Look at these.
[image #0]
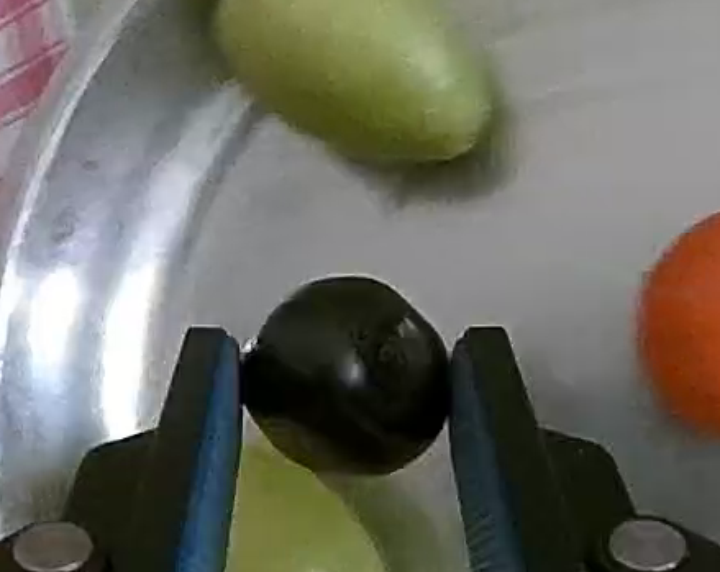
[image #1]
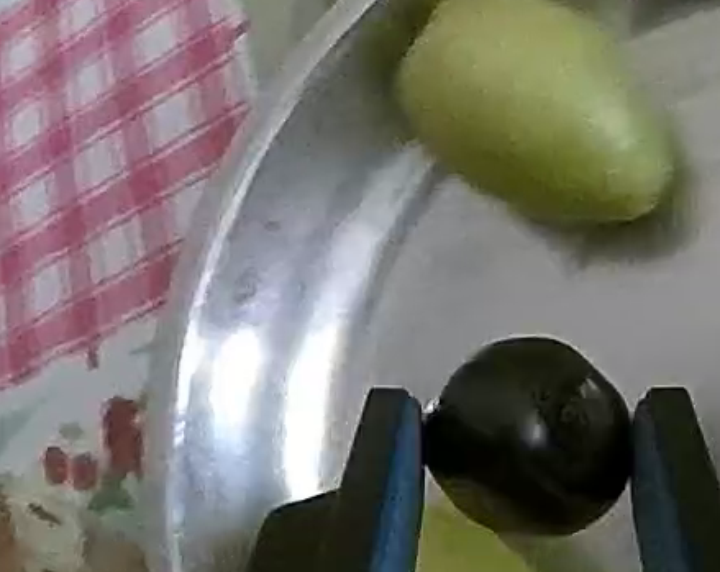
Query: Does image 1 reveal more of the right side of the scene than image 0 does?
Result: no
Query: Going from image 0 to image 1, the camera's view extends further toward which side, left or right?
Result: left
